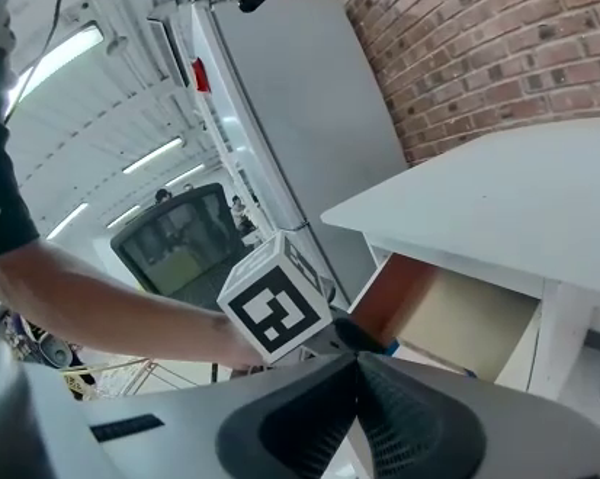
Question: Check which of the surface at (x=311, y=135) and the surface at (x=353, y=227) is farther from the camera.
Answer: surface at (x=311, y=135)

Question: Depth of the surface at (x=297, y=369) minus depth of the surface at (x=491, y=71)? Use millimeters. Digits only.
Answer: -291

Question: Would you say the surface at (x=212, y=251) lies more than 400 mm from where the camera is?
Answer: yes

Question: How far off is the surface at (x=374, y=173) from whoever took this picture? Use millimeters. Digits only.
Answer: 787

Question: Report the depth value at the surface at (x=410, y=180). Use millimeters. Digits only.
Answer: 337

